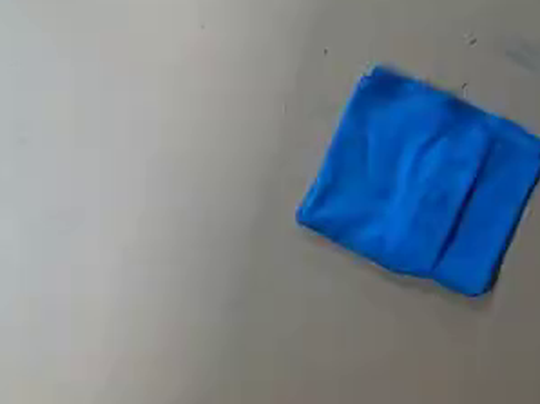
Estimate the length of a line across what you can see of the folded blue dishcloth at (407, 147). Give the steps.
Real size ≈ 17.2 cm
Edges: (342, 116), (527, 204)
Size in pixels = √((527 − 342)² + (204 − 116)²) = 205 px
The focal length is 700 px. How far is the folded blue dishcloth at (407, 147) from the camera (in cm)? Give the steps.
Depth = focal length × real size / size in pixels = 700 × 17.2 / 205 = 58.7 cm
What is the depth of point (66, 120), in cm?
59.2
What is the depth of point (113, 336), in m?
0.616
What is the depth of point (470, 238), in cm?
58.9
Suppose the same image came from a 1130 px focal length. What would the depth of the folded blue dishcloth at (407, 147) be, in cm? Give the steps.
Depth = focal length × real size / size in pixels = 1130 × 17.2 / 205 = 94.8 cm
